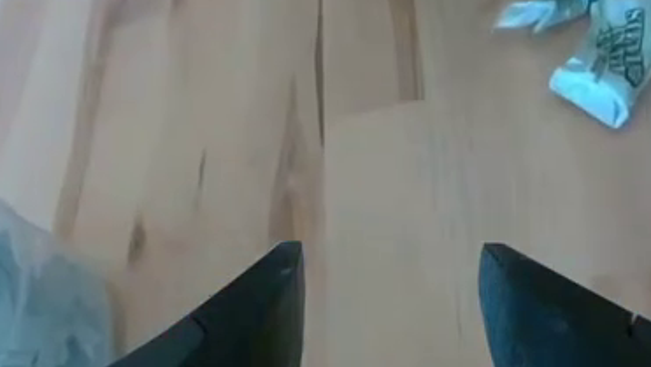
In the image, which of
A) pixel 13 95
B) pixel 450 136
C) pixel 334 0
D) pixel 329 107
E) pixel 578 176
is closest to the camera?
pixel 578 176

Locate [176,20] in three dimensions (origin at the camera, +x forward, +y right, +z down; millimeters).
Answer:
(299, -78, -86)

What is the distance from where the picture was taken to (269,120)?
24.8 centimetres

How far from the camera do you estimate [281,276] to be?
90mm

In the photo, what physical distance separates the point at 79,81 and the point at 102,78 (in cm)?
1.5

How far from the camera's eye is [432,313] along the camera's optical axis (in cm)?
18.9

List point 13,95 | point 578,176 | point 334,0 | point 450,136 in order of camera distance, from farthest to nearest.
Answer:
point 13,95 > point 334,0 > point 450,136 > point 578,176

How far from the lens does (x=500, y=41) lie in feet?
0.746

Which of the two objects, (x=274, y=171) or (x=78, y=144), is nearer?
(x=274, y=171)

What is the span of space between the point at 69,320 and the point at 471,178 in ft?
0.488

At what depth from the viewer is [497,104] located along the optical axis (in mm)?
215

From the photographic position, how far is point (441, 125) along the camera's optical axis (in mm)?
219

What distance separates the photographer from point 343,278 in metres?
0.204

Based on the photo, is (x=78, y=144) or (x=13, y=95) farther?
(x=13, y=95)

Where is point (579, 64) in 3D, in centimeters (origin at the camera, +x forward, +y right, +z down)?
(20.0, 9.2, -4.3)

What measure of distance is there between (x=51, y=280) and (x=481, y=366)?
0.141 m

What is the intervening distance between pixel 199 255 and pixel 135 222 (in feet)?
0.124

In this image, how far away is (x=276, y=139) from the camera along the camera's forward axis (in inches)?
9.55

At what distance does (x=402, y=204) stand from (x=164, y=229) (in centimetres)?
10.1

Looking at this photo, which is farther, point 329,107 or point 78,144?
point 78,144

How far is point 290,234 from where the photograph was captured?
219mm

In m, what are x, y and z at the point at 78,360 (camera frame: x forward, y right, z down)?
(0.199, -0.085, 0.061)

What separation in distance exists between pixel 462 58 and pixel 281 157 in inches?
3.33
